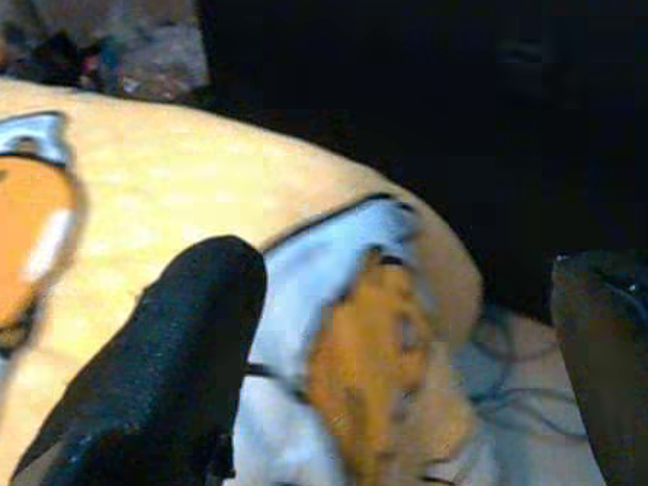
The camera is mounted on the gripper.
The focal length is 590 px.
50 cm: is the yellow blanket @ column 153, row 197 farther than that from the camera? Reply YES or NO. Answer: NO
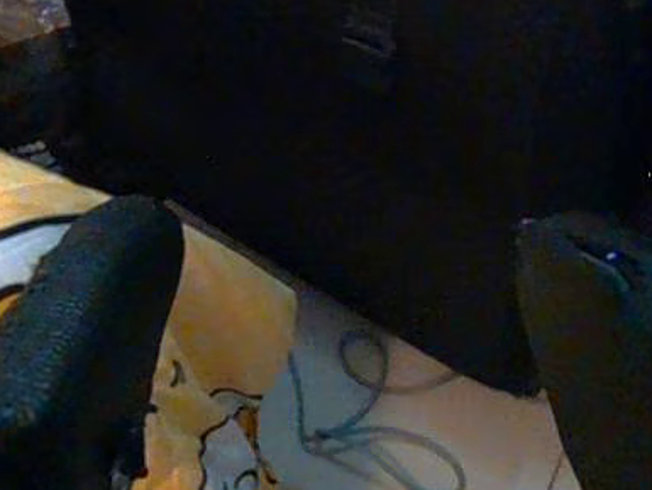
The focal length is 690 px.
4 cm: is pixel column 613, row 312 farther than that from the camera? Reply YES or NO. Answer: YES
